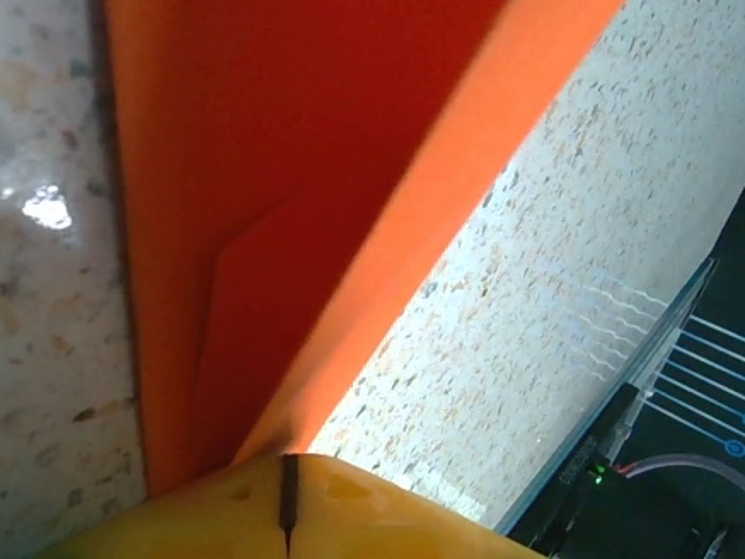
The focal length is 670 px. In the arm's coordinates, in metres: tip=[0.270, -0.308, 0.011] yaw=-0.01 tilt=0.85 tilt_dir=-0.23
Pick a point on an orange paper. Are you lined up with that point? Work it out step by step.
Orange paper: at (348, 23)
Where the gripper would land if lowered vertically: (266, 475)
Error right in the picture ≈ -0.001 m
Error up in the picture ≈ 0.067 m
Picture right, in the arm's axes = (cos(yaw), sin(yaw)) = (cos(-0.01), sin(-0.01)) = (1.000, -0.010)
Picture up, in the arm's axes = (-sin(yaw), cos(yaw)) = (0.010, 1.000)
Move = error right * picture right + error up * picture up = -0.001 * (1.000, -0.010) + 0.067 * (0.010, 1.000) = (0.000, 0.067) m
Goal = tip + move = (0.270, -0.308) + (0.000, 0.067) = (0.270, -0.241) m
Length of the move = sqrt(0.000^2 + 0.067^2) = 0.067 m
Lined up (within 0.02 m)? 0.067 >= 0.02, so no
